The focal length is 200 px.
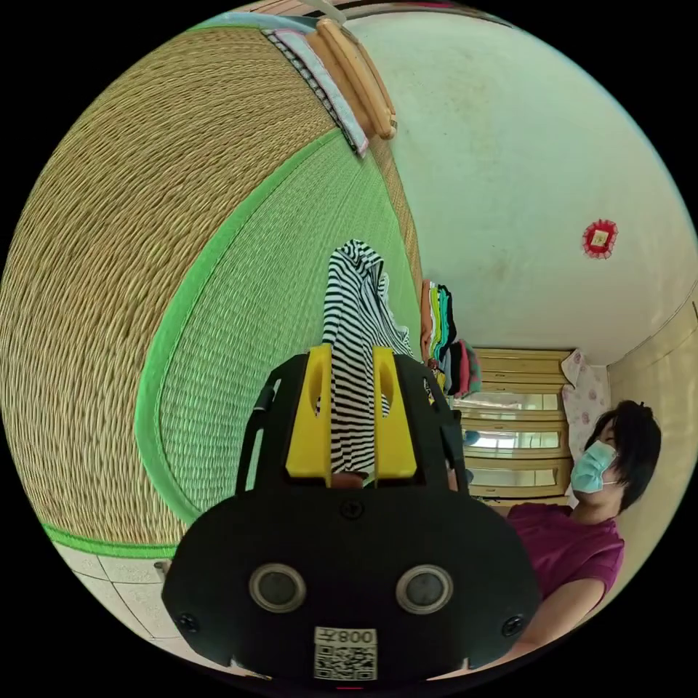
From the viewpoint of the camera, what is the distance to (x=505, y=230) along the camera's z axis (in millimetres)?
721

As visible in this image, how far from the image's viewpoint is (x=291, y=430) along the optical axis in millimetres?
73

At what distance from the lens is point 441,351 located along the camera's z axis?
1190 millimetres

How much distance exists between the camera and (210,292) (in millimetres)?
114

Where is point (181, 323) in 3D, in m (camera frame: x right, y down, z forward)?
(-0.101, -0.019, 0.097)

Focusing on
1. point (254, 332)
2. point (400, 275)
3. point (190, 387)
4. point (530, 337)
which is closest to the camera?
point (190, 387)

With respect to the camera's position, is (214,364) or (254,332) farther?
(254,332)

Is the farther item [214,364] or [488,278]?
[488,278]

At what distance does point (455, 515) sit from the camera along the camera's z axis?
4.3 centimetres

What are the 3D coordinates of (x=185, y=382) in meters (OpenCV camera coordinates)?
(-0.100, 0.016, 0.099)

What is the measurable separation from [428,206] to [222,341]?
1031 mm

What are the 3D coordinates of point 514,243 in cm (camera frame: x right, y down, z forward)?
(86.7, -58.7, 76.8)

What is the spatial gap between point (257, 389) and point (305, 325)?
86mm

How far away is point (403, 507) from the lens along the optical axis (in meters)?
0.046

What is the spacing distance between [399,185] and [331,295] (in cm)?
75.2

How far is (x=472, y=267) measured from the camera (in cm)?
104.3

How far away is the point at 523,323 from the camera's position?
4.597ft

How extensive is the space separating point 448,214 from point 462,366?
1190mm

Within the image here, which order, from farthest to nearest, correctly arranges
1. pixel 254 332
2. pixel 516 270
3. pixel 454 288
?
1. pixel 454 288
2. pixel 516 270
3. pixel 254 332

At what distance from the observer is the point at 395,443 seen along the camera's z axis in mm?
69

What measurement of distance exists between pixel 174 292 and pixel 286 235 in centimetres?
12.2

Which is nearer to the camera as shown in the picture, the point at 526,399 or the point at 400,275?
the point at 400,275

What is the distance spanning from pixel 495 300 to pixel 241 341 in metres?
1.665
